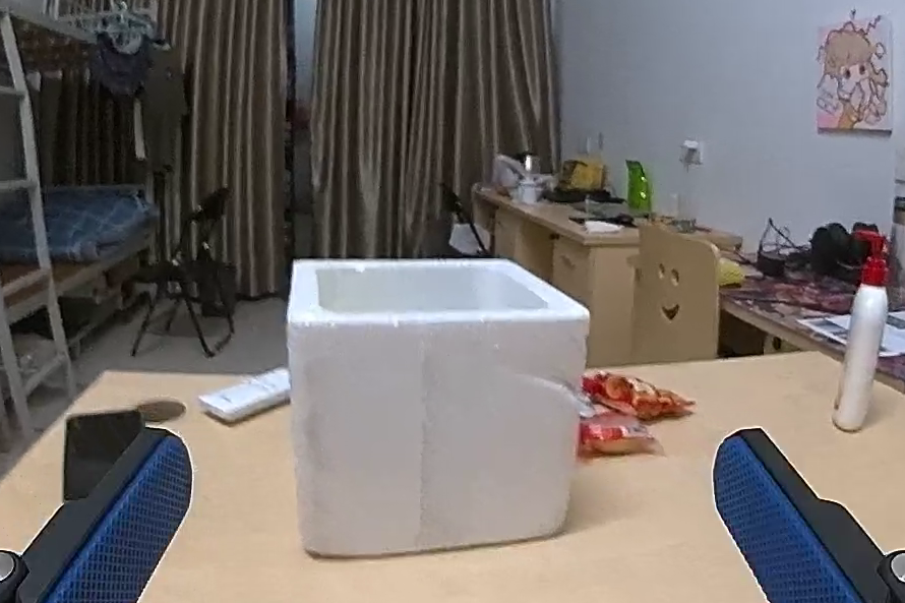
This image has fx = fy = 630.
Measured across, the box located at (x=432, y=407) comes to 173 mm.
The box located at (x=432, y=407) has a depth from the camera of 353 mm.
